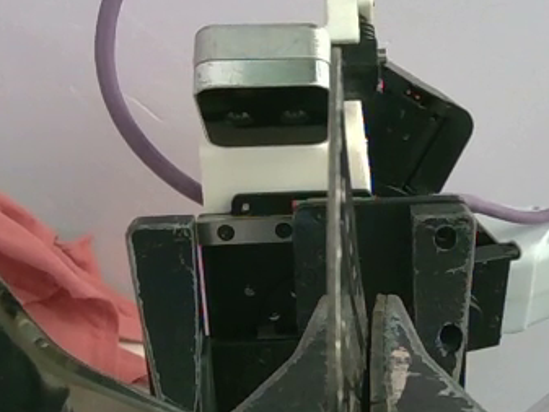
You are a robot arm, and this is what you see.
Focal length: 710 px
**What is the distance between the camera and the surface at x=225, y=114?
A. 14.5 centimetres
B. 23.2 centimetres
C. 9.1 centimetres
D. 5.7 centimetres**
B.

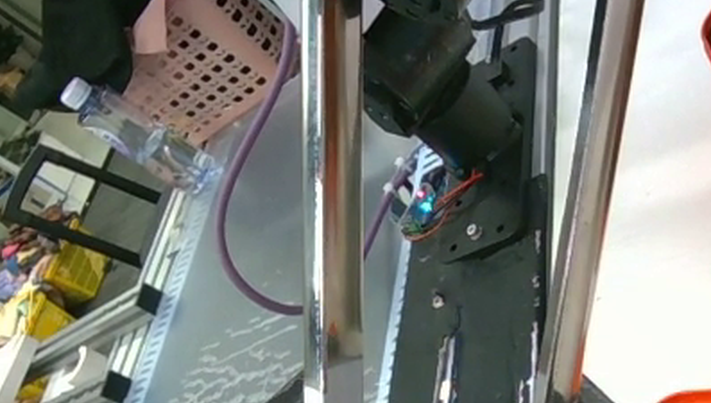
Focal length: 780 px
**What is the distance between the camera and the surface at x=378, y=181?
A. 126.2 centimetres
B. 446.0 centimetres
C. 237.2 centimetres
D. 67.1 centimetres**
D.

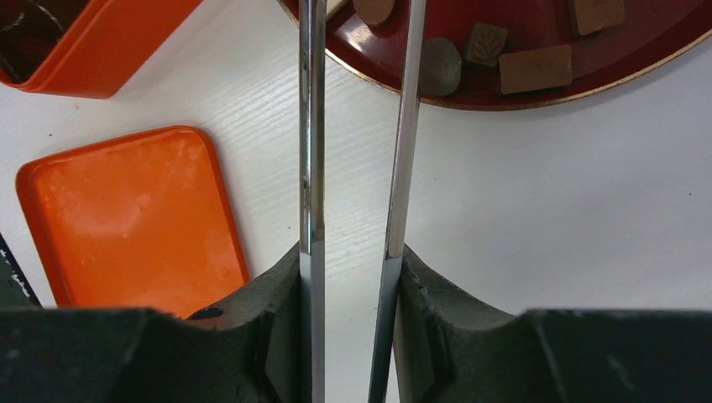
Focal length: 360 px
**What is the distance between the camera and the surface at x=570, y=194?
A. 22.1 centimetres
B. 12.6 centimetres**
A.

